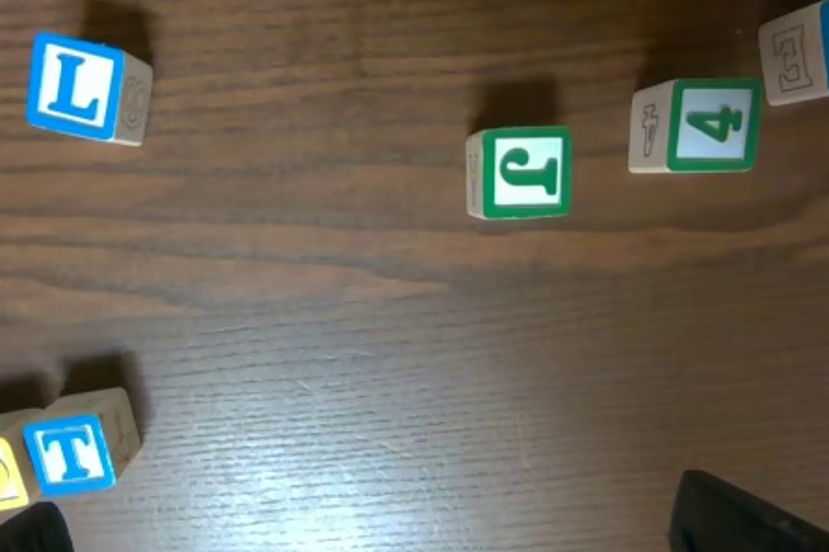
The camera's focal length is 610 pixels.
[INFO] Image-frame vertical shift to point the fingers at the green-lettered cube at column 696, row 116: Up
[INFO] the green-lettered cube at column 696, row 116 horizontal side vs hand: Right
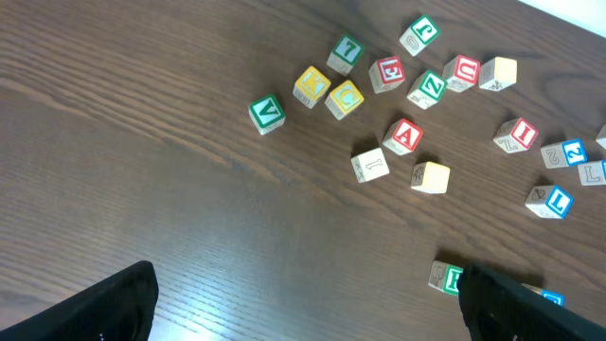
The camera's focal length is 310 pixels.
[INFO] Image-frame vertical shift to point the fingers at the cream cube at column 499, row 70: Up
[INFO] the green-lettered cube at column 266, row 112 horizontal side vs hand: Left
